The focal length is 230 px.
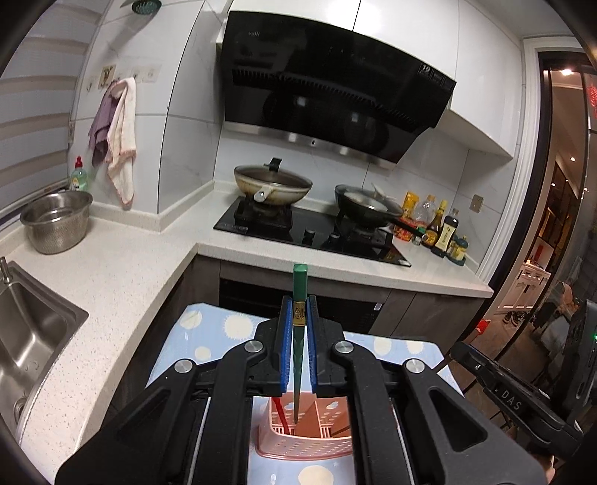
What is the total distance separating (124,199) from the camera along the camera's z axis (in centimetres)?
55.4

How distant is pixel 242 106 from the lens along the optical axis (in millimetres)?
880

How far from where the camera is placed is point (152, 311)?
0.381 meters

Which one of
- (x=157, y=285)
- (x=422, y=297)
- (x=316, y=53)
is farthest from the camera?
(x=422, y=297)

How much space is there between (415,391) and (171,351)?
1.463ft

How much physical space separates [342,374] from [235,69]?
944 millimetres

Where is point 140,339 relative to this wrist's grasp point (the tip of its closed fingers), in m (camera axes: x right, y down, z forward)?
(-0.297, 0.147, 0.196)

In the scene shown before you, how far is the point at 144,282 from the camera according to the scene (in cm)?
42.0

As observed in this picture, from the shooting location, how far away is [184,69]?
18.14 inches

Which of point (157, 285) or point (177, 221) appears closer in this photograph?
point (157, 285)

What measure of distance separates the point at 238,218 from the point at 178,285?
374 millimetres

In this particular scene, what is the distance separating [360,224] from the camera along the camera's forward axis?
0.953 m

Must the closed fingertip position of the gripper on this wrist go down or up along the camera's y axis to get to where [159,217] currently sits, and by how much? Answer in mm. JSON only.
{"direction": "up", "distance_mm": 111}

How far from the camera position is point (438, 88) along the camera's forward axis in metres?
0.614

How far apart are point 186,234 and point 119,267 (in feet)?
0.841

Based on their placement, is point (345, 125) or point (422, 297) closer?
point (422, 297)

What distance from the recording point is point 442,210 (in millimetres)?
1057

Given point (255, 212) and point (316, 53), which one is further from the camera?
point (255, 212)

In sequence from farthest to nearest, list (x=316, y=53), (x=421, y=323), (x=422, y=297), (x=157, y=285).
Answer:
(x=421, y=323)
(x=422, y=297)
(x=316, y=53)
(x=157, y=285)

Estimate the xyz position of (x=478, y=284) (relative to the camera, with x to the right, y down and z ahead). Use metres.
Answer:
(0.881, 0.207, 0.856)

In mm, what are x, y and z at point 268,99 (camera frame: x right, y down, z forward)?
(-133, -617, 849)

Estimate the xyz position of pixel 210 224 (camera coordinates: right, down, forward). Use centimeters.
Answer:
(-30.9, -6.1, 75.8)

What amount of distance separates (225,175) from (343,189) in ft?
2.022

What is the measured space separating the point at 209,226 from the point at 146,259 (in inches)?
11.19

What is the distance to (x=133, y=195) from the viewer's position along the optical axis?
1.869 feet

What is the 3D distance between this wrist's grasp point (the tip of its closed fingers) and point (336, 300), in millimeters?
676

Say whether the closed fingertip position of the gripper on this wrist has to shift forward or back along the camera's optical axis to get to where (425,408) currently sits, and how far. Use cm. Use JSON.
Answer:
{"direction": "back", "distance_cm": 8.9}
